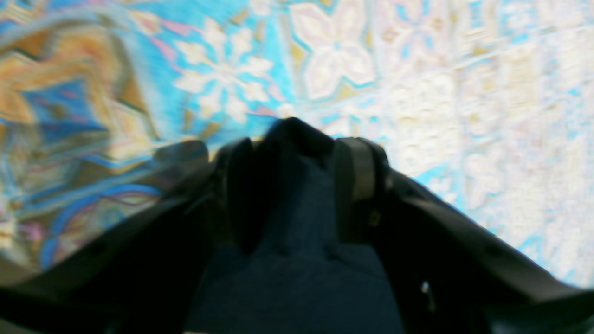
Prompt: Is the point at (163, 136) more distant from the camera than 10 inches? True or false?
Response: False

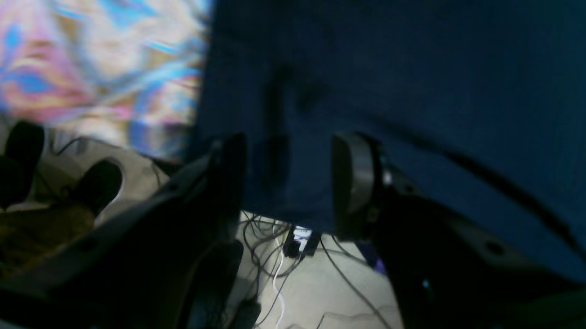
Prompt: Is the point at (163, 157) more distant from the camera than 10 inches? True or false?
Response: False

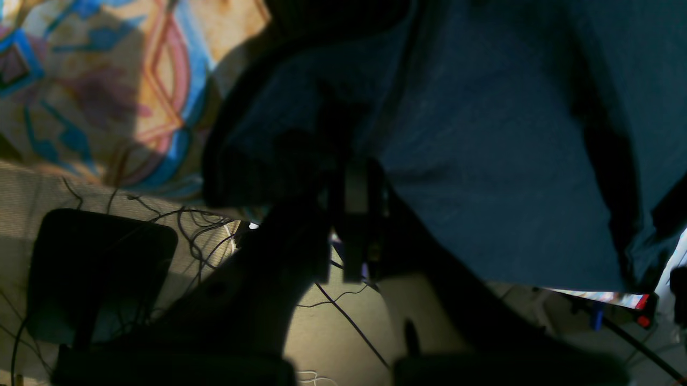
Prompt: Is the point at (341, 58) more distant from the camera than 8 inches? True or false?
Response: False

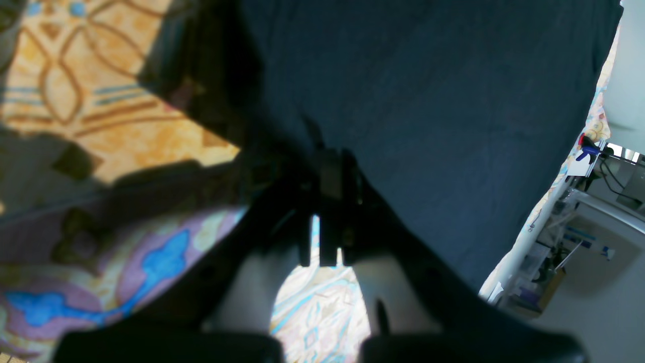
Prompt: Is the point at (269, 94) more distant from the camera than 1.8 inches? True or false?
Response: True

